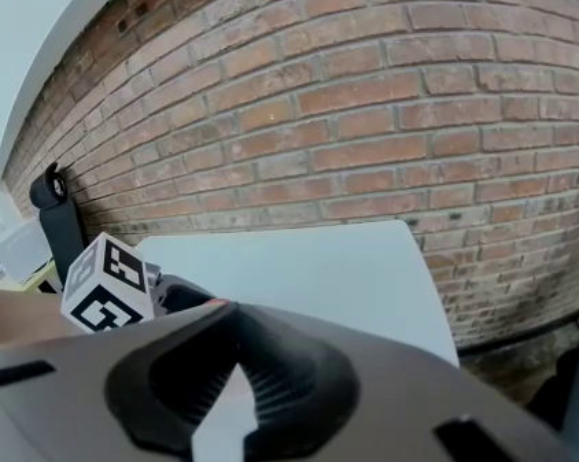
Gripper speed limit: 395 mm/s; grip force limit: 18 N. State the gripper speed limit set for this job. 395 mm/s
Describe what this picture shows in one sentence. A gripper with dark, ribbed fingers is in front of a white tabletop, with a marker-covered cube to the left and a brick wall behind.
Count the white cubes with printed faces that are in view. One
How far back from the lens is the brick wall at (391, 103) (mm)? 320 mm
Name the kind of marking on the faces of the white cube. Black-and-white square fiducial markers
